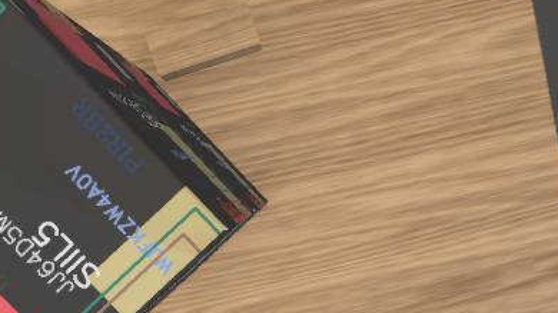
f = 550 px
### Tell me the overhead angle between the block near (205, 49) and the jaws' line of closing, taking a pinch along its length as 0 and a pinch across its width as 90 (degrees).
20

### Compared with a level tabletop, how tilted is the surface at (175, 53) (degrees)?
0

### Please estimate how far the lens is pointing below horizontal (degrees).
87

